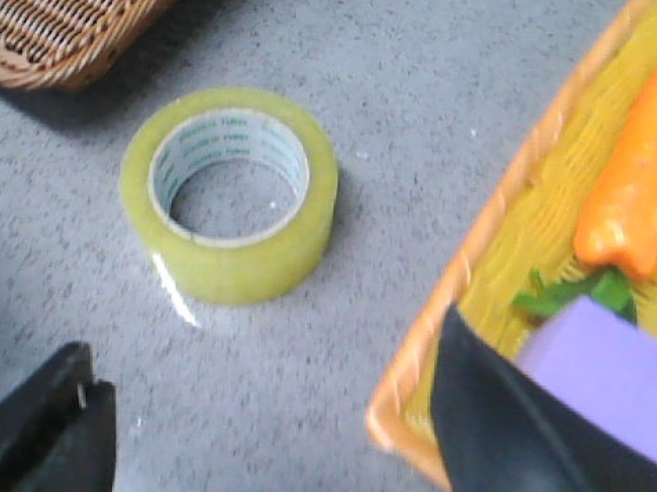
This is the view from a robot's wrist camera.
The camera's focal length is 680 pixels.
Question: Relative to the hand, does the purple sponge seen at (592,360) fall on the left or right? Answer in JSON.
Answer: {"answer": "right"}

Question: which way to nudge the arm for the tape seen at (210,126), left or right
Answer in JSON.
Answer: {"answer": "left"}

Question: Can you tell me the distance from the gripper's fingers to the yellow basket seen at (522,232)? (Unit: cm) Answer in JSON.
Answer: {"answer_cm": 24.1}

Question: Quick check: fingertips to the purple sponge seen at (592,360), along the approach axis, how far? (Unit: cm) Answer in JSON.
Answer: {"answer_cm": 13.1}

